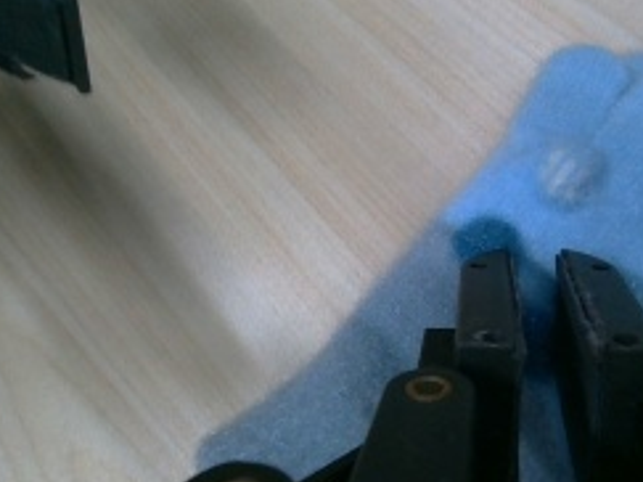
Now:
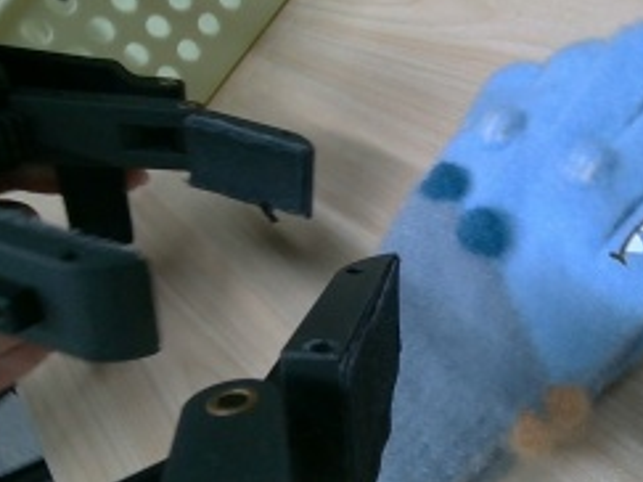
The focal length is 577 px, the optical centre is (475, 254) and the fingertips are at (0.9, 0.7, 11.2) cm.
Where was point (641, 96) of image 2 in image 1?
out of view
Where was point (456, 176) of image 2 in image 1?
[502, 237]
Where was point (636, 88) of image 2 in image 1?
out of view
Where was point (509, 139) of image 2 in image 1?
[582, 198]
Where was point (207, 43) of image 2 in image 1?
out of view
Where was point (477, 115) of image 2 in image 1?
[537, 134]
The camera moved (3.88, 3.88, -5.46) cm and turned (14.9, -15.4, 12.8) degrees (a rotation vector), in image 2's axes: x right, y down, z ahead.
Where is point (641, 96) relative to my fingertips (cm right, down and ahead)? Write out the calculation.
Match in image 1: out of view, so can't triangulate
Depth ≈ 14.6 cm
Right of the camera = (x - centre x) · depth / focal length = (641 - 475) · 14.6 / 577 = 4.2 cm
Down from the camera = (y - centre y) · depth / focal length = (96 - 254) · 14.6 / 577 = -4.0 cm
From the fingertips = (right, down, depth) - fingertips = (4.2, -4.0, 14.6) - (0.9, 0.7, 11.2) = (3.3, -4.7, 3.4) cm
Between the fingers? no
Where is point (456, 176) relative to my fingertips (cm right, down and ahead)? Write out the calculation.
Match in image 1: (502, 237)
Lens distortion: small
With the camera's turn undone = (502, 237) rotated by (-14.9, 15.4, -12.8) degrees = (679, 368)
Parallax in x = 679 - 456 = 223 px
Pixels from centre = 679 - 475 = 204 px
Depth = (focal length · move right - pixels from centre · move ahead) / parallax = (577 · 3.88 - 204 · (-5.46)) / 223 = (2238.76 - (-1113.84)) / 223 = 3352.6 / 223 = 15.0 cm
Right of the camera = (x - centre x) · depth / focal length = (456 - 475) · 15.0 / 577 = -0.5 cm
Down from the camera = (y - centre y) · depth / focal length = (176 - 254) · 15.0 / 577 = -2.0 cm
From the fingertips = (right, down, depth) - fingertips = (-0.5, -2.0, 15.0) - (0.9, 0.7, 11.2) = (-1.4, -2.7, 3.8) cm
Between the fingers? no
